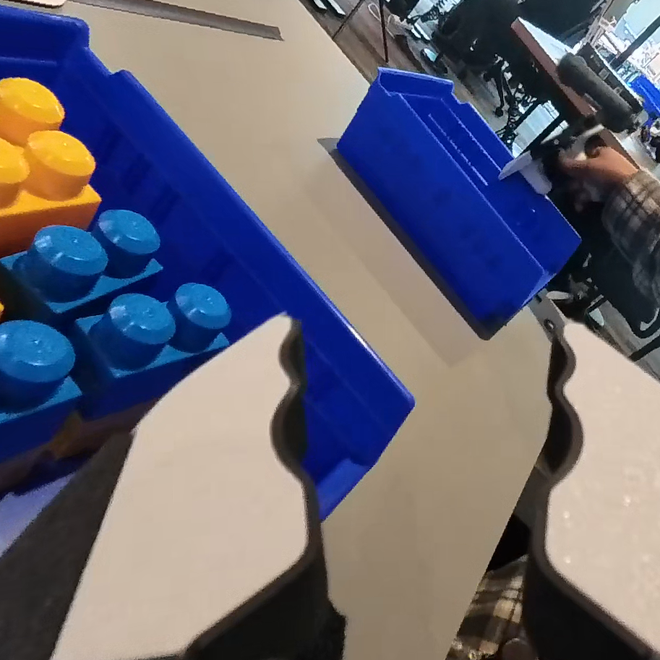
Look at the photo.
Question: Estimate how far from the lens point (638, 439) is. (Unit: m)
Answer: Close to 0.083 meters.

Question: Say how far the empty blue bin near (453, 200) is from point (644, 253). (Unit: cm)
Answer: ~25.5 centimeters

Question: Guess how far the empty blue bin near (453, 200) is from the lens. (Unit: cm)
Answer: Roughly 62.5 centimeters.

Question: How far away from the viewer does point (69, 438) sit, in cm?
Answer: I'd estimate 28.6 centimeters.

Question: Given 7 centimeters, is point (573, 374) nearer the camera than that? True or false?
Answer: False

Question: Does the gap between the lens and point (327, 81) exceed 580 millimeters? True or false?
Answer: True

